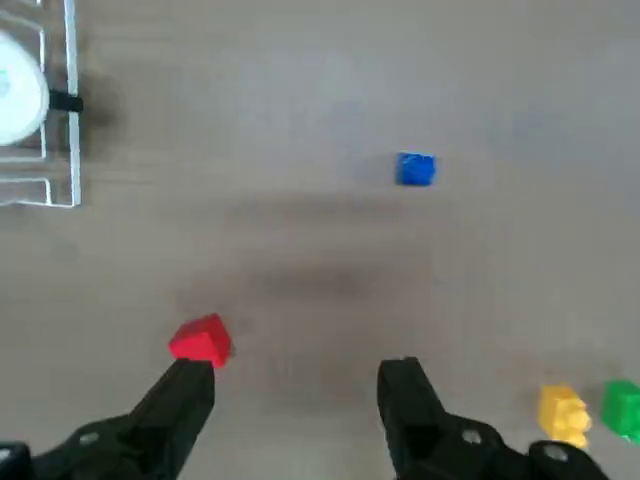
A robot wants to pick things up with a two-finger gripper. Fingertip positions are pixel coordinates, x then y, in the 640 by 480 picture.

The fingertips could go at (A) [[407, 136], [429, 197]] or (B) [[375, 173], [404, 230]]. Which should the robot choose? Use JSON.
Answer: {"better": "A", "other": "misses"}

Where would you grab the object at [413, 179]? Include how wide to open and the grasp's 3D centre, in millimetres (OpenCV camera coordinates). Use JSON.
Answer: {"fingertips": [[390, 163], [435, 174]], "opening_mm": 52, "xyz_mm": [98, -82, 421]}

